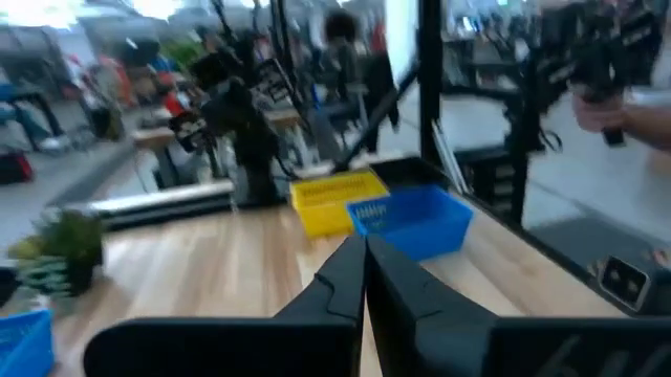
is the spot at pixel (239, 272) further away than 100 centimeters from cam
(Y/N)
N
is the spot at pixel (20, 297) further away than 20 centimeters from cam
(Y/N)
Y
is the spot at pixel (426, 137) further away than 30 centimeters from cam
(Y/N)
Y
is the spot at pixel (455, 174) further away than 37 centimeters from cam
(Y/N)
Y
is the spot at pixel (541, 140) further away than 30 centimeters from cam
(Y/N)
Y
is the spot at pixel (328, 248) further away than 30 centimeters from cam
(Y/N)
Y
